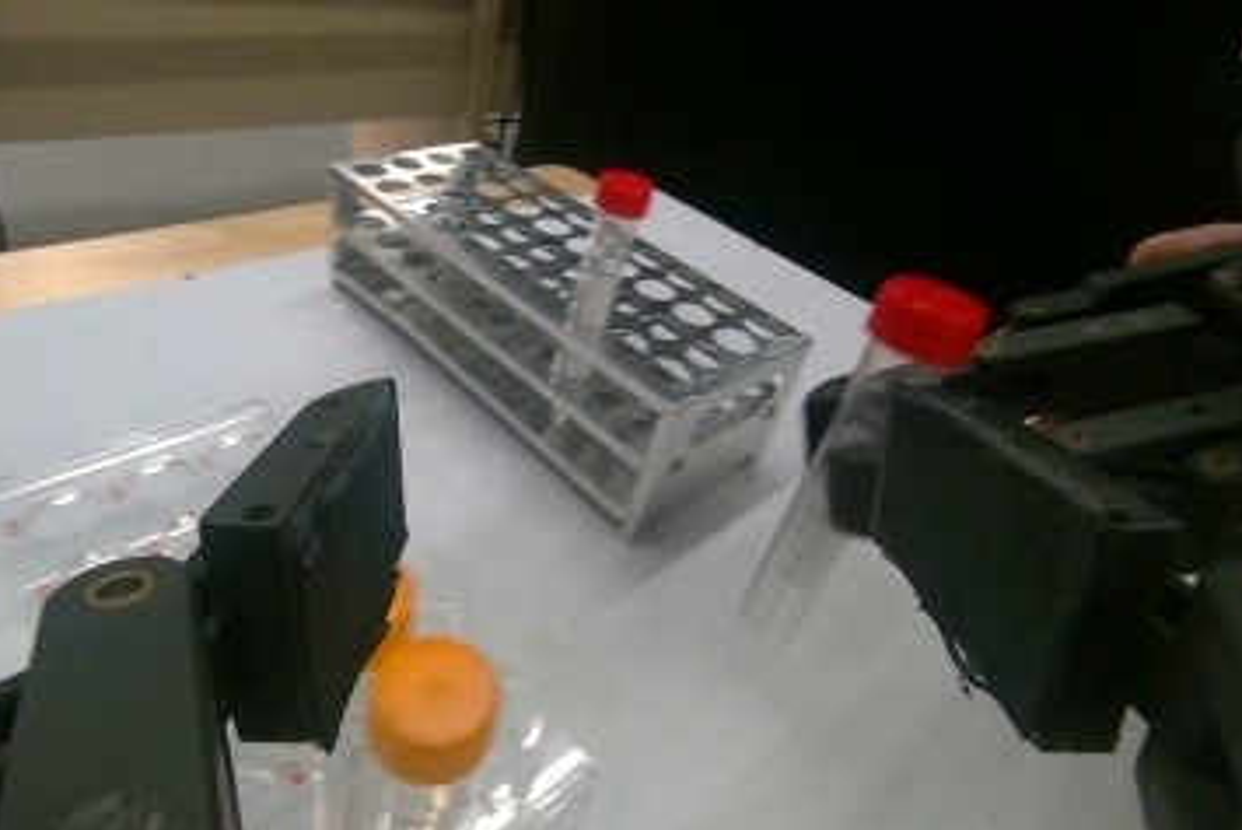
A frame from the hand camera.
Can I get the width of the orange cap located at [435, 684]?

19 millimeters

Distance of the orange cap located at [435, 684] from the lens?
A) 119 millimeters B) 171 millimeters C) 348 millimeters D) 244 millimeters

A

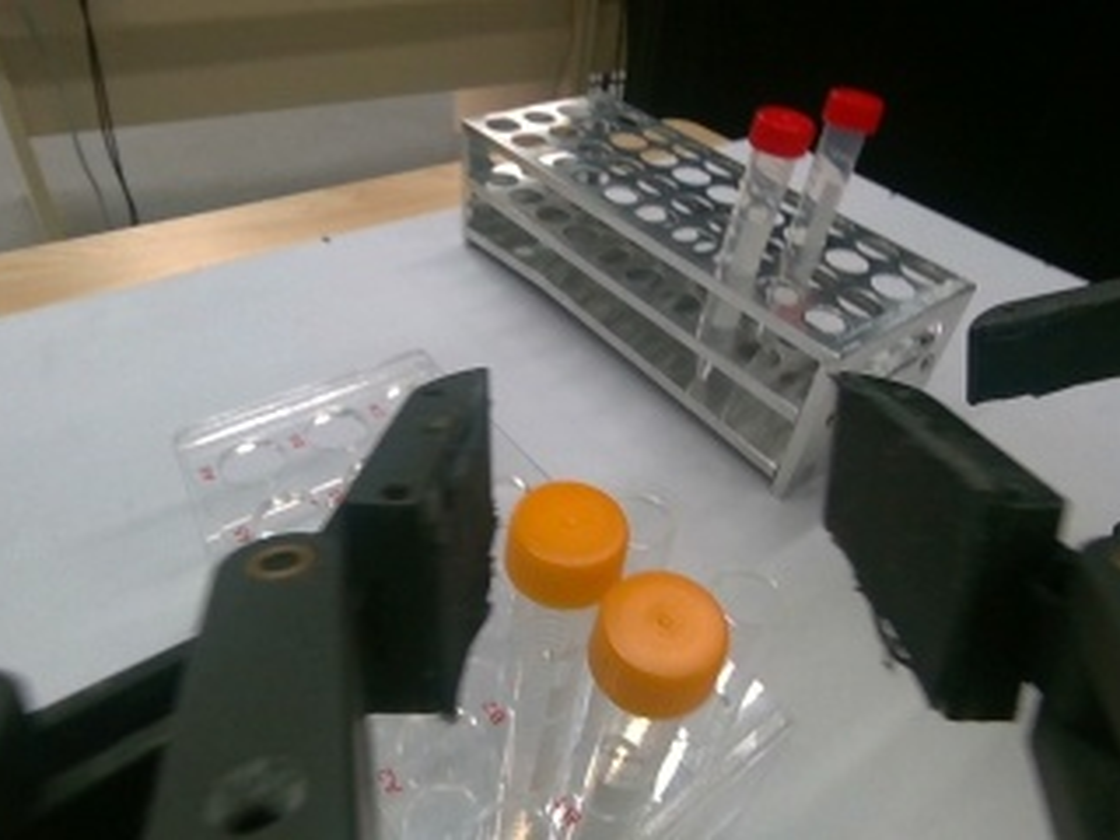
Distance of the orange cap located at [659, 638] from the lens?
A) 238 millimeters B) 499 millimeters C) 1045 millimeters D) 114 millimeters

D

